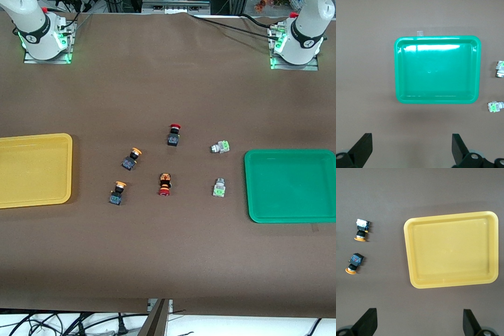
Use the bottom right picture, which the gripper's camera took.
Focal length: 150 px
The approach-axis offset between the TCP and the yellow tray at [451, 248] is 40.4 cm.
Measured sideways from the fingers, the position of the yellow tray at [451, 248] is 9.1 cm to the right.
